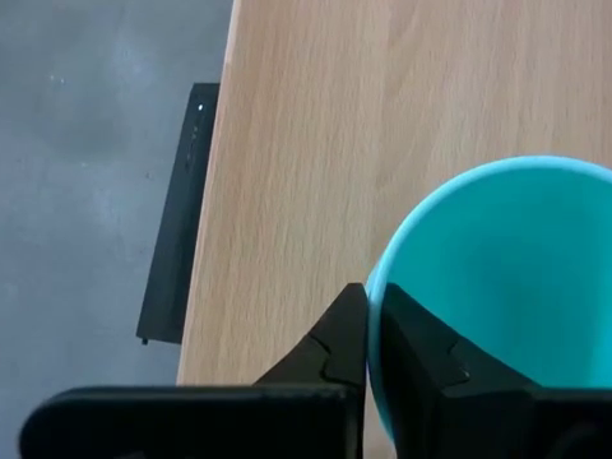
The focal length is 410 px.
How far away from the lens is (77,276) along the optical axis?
121.5 cm

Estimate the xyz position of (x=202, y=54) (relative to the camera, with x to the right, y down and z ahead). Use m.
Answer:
(-0.309, -0.525, 1.266)

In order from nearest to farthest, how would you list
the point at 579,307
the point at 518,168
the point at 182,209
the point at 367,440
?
the point at 518,168 < the point at 579,307 < the point at 367,440 < the point at 182,209

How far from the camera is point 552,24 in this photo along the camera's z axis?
192 mm

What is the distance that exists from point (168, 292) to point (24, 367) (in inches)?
18.07

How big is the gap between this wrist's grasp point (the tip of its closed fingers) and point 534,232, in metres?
0.054

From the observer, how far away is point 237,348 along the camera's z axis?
18.6 centimetres

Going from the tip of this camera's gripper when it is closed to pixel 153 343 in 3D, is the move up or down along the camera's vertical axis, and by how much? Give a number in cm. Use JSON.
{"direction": "down", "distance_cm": 29.1}

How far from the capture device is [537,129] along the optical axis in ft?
0.608

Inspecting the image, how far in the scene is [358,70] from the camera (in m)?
0.201

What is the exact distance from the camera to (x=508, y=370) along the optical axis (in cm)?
6.1

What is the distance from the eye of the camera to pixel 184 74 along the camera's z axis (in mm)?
1263

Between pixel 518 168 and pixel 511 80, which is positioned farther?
pixel 511 80

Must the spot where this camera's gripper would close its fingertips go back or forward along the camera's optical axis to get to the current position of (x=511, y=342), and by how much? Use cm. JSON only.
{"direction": "forward", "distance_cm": 3.2}

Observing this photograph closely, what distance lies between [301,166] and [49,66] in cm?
146.2

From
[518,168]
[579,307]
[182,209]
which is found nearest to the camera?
[518,168]

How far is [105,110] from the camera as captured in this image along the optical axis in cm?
128.2

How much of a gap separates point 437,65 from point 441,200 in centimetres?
12.3

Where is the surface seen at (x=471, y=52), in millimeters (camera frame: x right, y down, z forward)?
(80, -86, 195)

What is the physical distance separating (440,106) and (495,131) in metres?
0.028

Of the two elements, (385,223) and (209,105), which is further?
(209,105)

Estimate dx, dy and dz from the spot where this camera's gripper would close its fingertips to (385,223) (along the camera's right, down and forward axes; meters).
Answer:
(0.018, -0.023, 0.081)

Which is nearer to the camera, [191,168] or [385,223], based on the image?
[385,223]

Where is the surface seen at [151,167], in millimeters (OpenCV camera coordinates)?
(-444, -178, 1231)

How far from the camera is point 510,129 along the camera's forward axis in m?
0.187

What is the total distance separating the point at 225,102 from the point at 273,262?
83mm

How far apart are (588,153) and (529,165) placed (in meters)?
0.111
